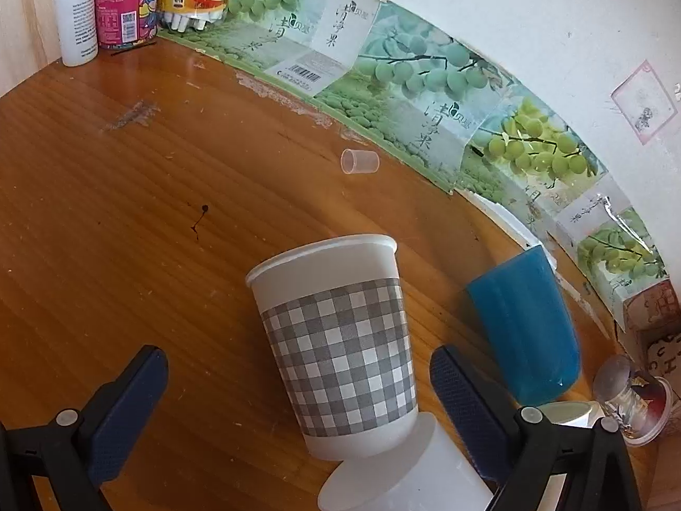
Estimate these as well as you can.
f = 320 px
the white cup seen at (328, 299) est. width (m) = 0.055
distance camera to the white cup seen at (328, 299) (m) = 0.114
